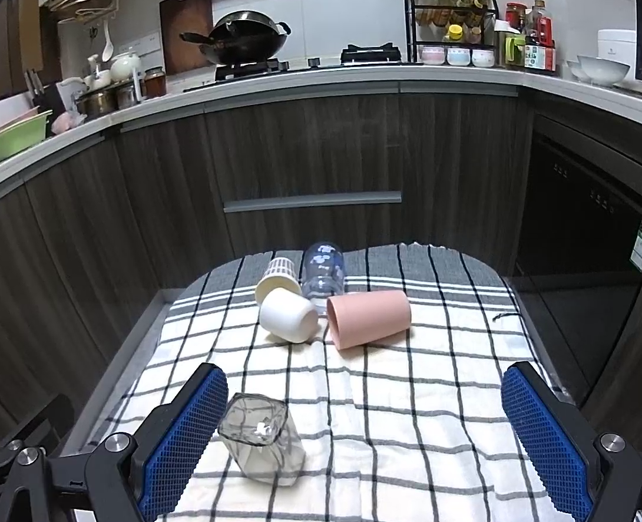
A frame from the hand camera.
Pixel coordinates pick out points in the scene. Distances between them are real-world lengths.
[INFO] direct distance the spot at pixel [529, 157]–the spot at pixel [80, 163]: 1402 mm.
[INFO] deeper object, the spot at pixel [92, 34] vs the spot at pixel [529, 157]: The spot at pixel [92, 34].
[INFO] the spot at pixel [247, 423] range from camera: 304 mm.
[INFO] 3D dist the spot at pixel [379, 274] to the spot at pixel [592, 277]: 496 mm.
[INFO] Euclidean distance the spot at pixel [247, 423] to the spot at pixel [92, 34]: 1960 mm.
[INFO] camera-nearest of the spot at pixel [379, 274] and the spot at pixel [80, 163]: The spot at pixel [379, 274].
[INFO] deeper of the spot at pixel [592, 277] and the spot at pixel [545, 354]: The spot at pixel [545, 354].
